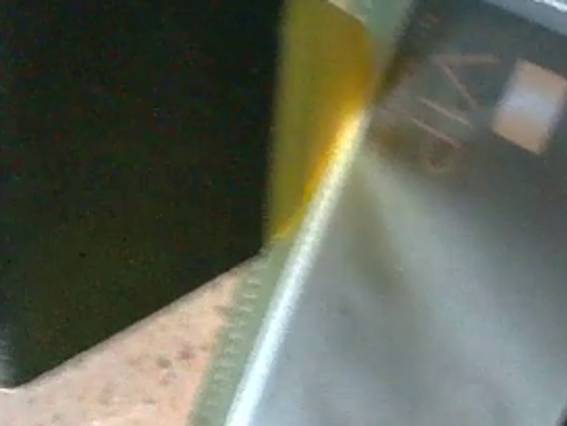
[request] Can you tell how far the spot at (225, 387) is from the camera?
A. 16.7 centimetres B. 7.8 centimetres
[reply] A. 16.7 centimetres
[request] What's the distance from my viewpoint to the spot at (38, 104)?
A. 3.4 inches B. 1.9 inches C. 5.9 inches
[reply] A. 3.4 inches
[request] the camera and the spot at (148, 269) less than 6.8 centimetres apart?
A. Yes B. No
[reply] B. No
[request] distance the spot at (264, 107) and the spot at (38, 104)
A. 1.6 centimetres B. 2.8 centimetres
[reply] B. 2.8 centimetres
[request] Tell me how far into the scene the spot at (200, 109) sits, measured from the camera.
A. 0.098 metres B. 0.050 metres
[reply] A. 0.098 metres
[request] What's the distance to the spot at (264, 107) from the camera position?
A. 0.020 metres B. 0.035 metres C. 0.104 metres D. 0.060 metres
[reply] C. 0.104 metres
